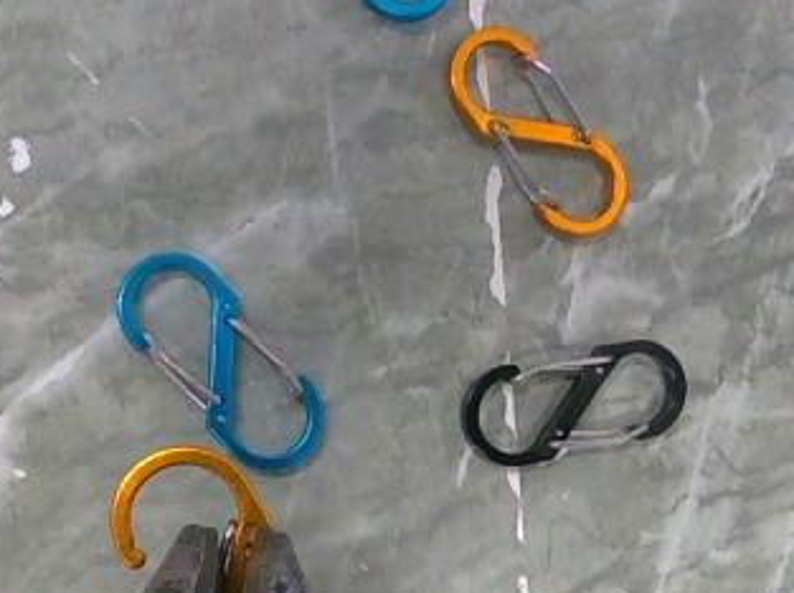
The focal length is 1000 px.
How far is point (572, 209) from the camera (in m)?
0.222
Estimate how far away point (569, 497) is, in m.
0.221
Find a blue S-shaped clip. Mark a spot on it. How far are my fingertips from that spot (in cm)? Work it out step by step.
Where the fingertips would meet: pixel (292, 558), depth ≈ 14.9 cm
Blue S-shaped clip: pixel (216, 399), depth ≈ 20.1 cm
Ahead = object depth - fingertip depth = 20.1 - 14.9 = 5.2 cm
Right of the fingertips ≈ -1.5 cm
Down from the fingertips ≈ -2.6 cm
Total distance = √(ahead² + right² + down²) = √(5.2² + (-1.5)² + (-2.6)²) = 6.0 cm
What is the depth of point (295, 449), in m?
0.206
